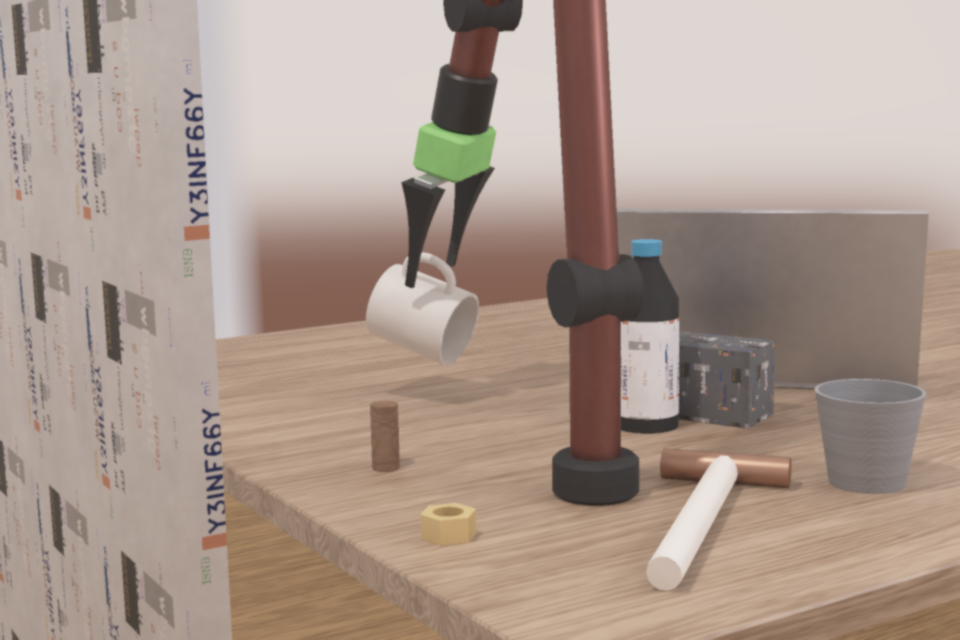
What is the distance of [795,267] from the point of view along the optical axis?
4.846 feet

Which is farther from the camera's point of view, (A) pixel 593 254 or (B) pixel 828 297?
(B) pixel 828 297

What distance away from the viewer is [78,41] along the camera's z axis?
736 mm

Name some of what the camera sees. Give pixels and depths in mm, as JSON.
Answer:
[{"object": "mug", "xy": [423, 312], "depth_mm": 1462}, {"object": "nut", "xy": [448, 524], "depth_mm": 1058}]

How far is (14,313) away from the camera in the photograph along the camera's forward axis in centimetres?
93.3

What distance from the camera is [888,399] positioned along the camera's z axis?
47.86 inches

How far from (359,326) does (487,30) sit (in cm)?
71.2

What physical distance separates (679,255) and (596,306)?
40.1 cm

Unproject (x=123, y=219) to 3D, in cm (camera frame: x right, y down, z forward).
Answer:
(-18.1, -5.1, 70.4)

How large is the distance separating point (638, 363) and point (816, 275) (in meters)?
0.251

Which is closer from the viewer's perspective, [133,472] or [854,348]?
[133,472]

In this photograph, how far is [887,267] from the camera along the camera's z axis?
4.771 feet

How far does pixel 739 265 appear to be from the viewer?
1490mm

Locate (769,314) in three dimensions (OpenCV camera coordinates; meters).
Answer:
(0.316, -0.006, 1.510)

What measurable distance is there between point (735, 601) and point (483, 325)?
1.058 m

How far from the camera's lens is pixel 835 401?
3.793 ft

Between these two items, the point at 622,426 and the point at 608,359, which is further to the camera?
the point at 622,426

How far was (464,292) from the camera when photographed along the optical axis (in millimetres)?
1479
